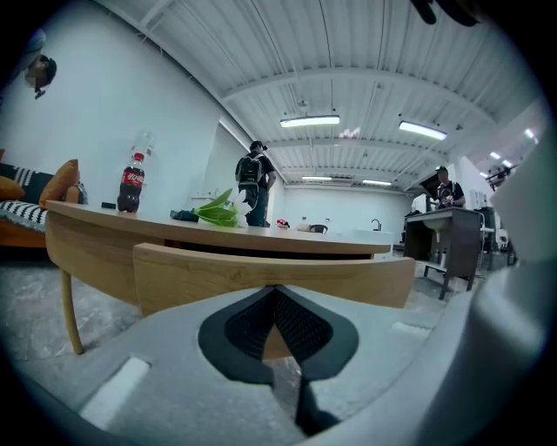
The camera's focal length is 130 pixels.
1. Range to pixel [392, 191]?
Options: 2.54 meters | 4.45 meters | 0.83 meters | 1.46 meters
4.45 meters
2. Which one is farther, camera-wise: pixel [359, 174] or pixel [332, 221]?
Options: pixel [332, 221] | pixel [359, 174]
pixel [332, 221]
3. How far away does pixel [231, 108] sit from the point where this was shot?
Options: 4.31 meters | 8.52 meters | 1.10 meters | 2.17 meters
2.17 meters
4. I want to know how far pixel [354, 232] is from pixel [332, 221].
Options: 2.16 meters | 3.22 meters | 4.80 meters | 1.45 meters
3.22 meters
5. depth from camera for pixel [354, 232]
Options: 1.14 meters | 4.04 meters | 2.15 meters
2.15 meters
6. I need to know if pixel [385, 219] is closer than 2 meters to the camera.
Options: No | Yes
No
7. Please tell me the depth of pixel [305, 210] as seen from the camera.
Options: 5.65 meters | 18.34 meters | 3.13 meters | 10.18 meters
5.65 meters
